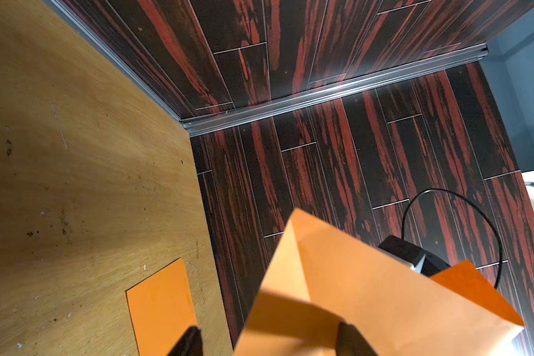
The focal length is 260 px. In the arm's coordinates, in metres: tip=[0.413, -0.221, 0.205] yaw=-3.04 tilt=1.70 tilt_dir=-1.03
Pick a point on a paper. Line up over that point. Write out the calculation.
Paper: pixel (159, 299)
Spot straight below the gripper: (266, 337)
Error right in the image ≈ 0.057 m (measured parallel to the ground, though from here the point appears left of the landing spot)
Error up in the image ≈ 0.300 m
Image right, in the arm's axes = (cos(yaw), sin(yaw)) = (cos(-3.04), sin(-3.04)) = (-0.995, -0.101)
Image up, in the arm's axes = (-sin(yaw), cos(yaw)) = (0.101, -0.995)
Move = error right × image right + error up × image up = 0.057 × (-0.995, -0.101) + 0.300 × (0.101, -0.995) = (-0.026, -0.304) m
Target = tip + move = (0.413, -0.221) + (-0.026, -0.304) = (0.387, -0.525) m
Distance to move = √((-0.026)² + (-0.304)²) = 0.305 m
Lined up already (within 0.02 m)? 0.305 ≥ 0.02, so no
